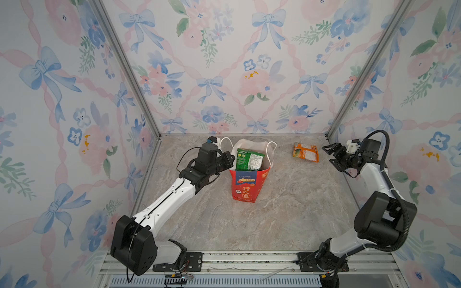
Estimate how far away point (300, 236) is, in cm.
82.6
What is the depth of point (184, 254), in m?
0.665
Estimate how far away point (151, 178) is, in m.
1.028
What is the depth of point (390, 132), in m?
0.785
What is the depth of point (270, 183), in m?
0.999
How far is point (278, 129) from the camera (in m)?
1.243
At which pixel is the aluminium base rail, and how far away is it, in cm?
(221, 269), 74.0 cm
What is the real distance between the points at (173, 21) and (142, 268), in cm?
90.9
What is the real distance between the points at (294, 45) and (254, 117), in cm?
45.0
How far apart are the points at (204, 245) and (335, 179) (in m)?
0.783
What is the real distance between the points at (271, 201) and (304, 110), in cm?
61.1
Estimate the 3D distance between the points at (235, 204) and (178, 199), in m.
0.466
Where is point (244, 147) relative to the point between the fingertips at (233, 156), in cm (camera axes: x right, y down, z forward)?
5.3, -4.3, 7.9
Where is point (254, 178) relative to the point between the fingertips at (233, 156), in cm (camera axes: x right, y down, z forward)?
8.8, 9.5, -2.8
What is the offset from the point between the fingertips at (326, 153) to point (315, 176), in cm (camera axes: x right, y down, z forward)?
1.0, 13.0, 14.2
